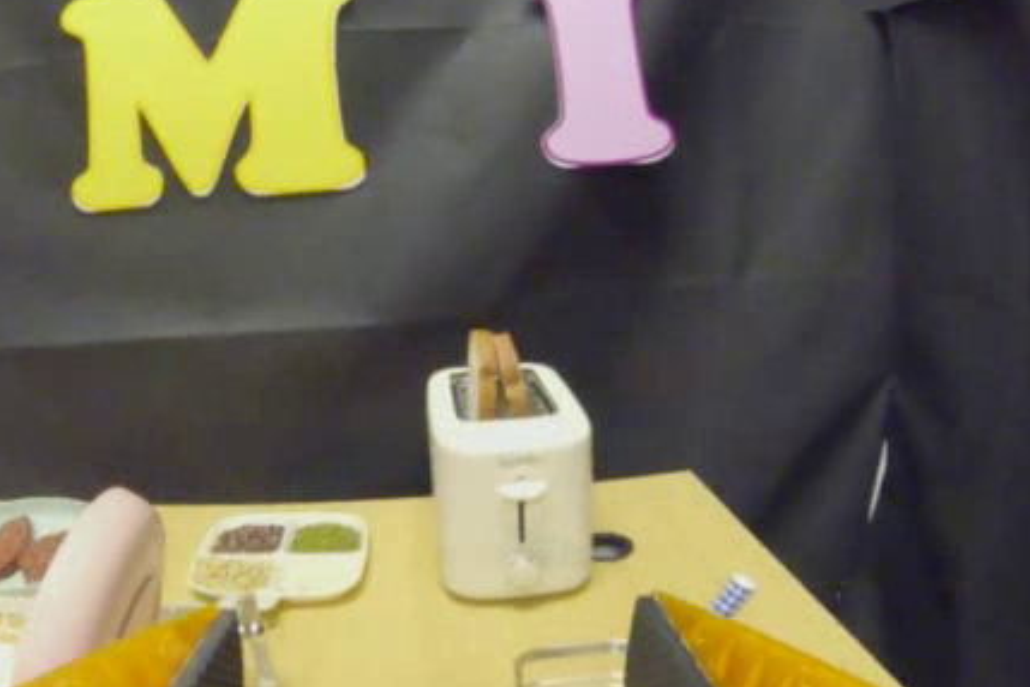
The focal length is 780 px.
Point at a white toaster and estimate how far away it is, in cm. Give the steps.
Position in the image: (507, 464)
Opposite edges: (433, 486), (592, 476)
Size in the image = sqrt((592 - 433)^2 + (486 - 476)^2) = 159 px
True size: about 12.0 cm
Distance = focal length * true size / size in the image = 780 * 12.0 / 159 = 58.9 cm
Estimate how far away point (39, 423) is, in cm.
84.9
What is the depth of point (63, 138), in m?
0.808
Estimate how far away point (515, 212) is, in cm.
87.8
